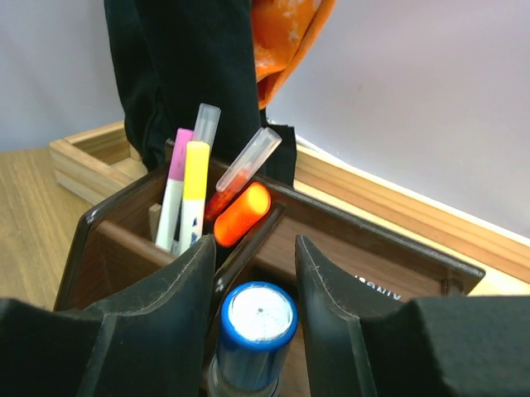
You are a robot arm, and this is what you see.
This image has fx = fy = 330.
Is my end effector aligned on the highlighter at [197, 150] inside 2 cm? Nope.
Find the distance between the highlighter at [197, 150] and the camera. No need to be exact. 17 cm.
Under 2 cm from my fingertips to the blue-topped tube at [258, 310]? Nope.
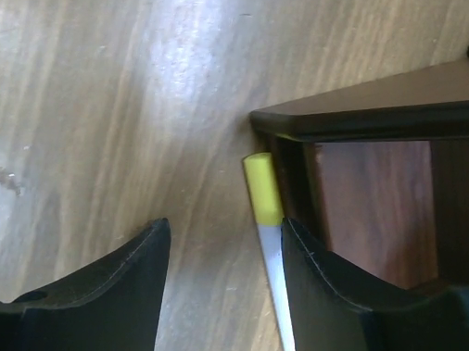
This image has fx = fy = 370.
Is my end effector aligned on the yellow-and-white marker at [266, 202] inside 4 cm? Yep.
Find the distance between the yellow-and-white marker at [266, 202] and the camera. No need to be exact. 16 cm.
